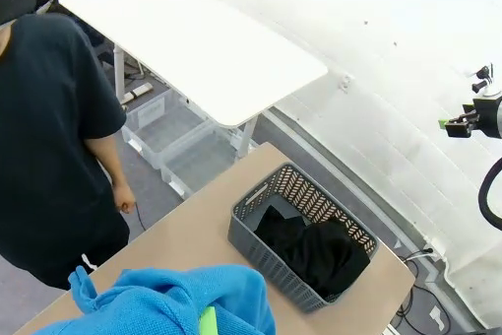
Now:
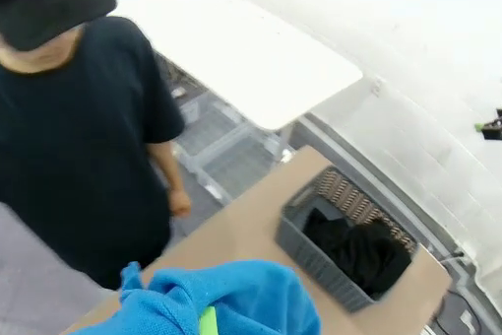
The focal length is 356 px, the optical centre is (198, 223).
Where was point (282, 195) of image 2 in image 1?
[236, 193]
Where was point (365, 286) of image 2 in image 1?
[319, 287]
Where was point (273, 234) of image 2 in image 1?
[226, 232]
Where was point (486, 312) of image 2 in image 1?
[456, 308]
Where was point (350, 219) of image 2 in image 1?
[307, 217]
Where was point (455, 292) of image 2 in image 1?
[423, 287]
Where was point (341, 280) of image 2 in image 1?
[294, 281]
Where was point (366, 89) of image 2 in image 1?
[333, 85]
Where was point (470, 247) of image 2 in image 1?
[439, 244]
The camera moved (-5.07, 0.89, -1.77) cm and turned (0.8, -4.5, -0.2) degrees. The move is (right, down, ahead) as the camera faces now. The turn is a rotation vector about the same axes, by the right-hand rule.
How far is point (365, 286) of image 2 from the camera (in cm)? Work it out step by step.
Match in image 1: (319, 287)
Lens distortion: too large to triangulate
Depth by eye ~ 68.5 cm
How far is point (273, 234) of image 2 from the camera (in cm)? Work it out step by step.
Match in image 1: (226, 232)
Lens distortion: small
Corrected for the turn = (226, 232) rotated by (-0.8, 4.5, 0.2) degrees = (254, 237)
Parallax in x = 254 - 273 = -19 px
Pixels from centre = 254 - 198 = 56 px
Depth = (focal length * move right - pixels from centre * move ahead) / parallax = (356 * (-5.07) - 56 * (-1.77)) / (-19) = (-1804.92 - (-99.12)) / (-19) = -1705.8 / (-19) = 89.8 cm
